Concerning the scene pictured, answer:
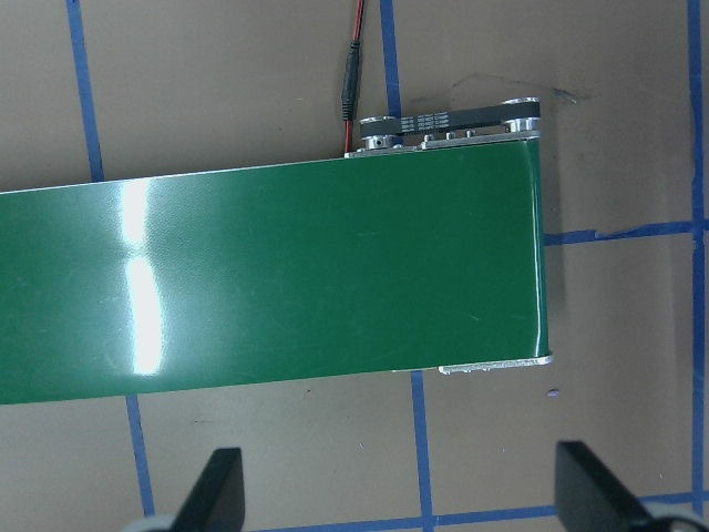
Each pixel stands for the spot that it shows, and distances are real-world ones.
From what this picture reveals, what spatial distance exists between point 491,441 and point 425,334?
0.147 meters

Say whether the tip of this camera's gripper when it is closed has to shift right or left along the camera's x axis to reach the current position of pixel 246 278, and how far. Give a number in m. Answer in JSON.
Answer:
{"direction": "left", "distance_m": 0.092}

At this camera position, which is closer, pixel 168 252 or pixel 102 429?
pixel 168 252

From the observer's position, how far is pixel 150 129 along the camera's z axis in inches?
16.08

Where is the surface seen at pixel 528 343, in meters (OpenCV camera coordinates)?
(0.119, 0.057, 0.362)

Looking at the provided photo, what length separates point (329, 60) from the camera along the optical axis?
0.401m

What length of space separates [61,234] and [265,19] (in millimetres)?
221

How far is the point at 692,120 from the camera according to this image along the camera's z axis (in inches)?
15.96

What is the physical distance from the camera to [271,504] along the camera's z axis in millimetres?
451

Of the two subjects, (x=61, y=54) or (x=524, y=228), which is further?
(x=61, y=54)

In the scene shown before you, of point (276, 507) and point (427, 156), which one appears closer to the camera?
point (427, 156)

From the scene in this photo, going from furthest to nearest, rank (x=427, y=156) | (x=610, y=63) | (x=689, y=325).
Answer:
(x=689, y=325) → (x=610, y=63) → (x=427, y=156)

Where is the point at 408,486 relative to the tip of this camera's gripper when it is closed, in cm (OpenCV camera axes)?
(3.0, 13.6, 28.9)

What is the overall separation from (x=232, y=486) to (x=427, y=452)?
341 millimetres

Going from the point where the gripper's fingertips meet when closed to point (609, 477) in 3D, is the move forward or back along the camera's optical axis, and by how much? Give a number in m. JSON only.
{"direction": "back", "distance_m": 0.037}

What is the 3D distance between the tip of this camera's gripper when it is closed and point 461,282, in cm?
21.4

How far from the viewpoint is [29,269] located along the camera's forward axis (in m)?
0.362

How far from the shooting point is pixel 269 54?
401 mm

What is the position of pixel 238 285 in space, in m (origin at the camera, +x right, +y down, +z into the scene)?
(-0.087, 0.016, 0.364)

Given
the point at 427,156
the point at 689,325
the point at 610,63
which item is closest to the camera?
the point at 427,156

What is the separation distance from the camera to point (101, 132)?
409mm

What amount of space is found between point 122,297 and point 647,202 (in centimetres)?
41.3

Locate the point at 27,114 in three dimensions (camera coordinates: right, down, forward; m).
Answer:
(-0.268, -0.119, 0.408)

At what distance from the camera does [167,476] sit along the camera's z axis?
448mm

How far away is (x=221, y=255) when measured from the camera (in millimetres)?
362

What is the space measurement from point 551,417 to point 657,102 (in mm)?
272

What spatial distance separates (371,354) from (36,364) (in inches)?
9.58
